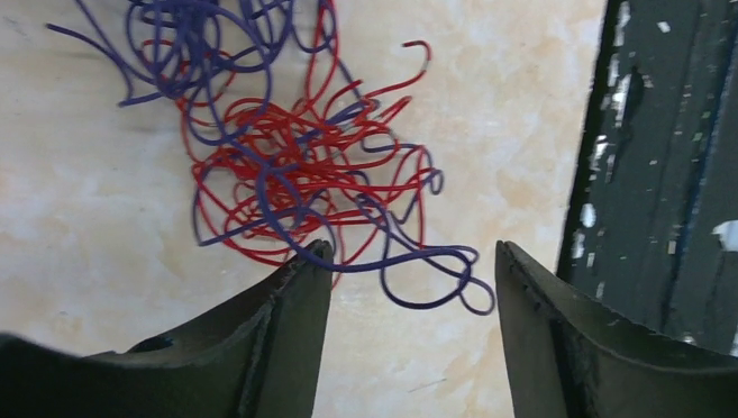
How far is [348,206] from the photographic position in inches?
8.41

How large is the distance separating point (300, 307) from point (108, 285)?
0.441 ft

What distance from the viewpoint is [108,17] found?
0.595 ft

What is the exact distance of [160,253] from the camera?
20.8 centimetres

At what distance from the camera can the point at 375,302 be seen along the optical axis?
0.230 m

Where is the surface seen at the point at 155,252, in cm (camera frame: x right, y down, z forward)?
(-8.7, 1.8, 20.8)

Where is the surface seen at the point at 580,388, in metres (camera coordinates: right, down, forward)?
(0.032, 0.027, 0.071)

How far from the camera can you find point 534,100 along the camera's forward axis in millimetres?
214

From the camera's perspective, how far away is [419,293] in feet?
0.762

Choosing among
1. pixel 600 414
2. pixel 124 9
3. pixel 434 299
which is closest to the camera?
pixel 600 414

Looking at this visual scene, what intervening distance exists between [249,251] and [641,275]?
7.83 inches

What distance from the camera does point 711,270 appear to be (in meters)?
0.248

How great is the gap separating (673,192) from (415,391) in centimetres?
16.7

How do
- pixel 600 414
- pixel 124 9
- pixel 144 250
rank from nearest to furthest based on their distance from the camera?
pixel 600 414 < pixel 124 9 < pixel 144 250

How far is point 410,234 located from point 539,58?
9.8cm

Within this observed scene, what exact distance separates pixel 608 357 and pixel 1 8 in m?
0.215

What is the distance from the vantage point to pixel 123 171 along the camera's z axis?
197 millimetres

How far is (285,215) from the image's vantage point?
0.672 ft

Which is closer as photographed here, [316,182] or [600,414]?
[600,414]

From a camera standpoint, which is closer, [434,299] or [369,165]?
[369,165]

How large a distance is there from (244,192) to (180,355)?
144 millimetres

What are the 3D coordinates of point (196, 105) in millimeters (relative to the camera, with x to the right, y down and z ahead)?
(-67, -41, 194)
